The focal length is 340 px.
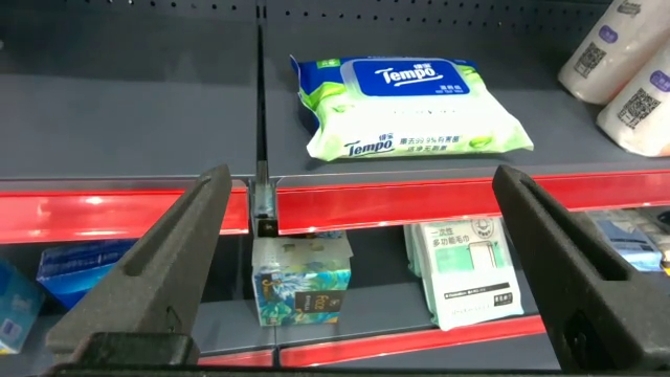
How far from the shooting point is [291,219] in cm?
27.8

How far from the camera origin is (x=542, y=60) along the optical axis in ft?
1.57

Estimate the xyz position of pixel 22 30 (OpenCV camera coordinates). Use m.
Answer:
(-0.345, -0.170, 0.377)

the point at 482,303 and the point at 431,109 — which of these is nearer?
the point at 431,109

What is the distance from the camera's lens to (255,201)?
273 millimetres

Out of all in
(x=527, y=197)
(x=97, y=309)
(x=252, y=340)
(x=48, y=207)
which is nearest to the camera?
(x=97, y=309)

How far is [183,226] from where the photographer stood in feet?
0.30

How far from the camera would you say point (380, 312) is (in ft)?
2.12

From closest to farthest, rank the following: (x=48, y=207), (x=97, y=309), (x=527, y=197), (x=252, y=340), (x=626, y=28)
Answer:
1. (x=97, y=309)
2. (x=527, y=197)
3. (x=48, y=207)
4. (x=626, y=28)
5. (x=252, y=340)

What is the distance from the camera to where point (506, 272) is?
26.68 inches

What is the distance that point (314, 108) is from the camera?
29.1 centimetres

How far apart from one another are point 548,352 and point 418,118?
643mm

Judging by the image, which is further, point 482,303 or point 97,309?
point 482,303

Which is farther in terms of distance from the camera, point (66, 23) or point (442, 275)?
point (442, 275)

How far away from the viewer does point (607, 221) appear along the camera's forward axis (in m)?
0.80

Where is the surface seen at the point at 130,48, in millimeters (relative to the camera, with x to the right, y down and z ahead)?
(-229, -153, 380)

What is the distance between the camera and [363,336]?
61.8 cm

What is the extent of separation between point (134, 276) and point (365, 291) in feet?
2.06

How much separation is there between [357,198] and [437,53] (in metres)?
0.28

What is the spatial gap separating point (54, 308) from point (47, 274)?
16.3 centimetres

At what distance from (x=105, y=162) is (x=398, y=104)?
0.23 m

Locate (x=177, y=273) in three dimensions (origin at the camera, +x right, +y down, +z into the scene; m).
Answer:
(-0.038, 0.021, 0.082)

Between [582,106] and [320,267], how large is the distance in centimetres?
37.1
